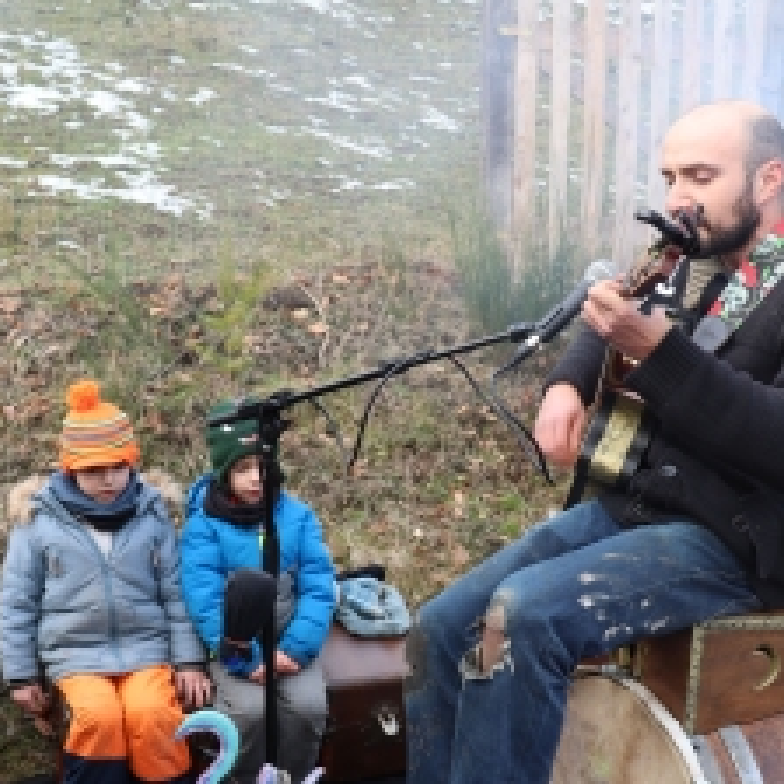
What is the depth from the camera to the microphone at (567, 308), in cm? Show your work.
Edge pixels: (611, 261), (508, 371)
Physical span across the view ≈ 29.0 cm
Span in the image = √((611 − 508)² + (371 − 261)²) = 151 px
Focal length ≈ 1360 px
Depth = focal length × physical span ÷ span in the image = 1360 × 29.0 ÷ 151 = 261.2 cm
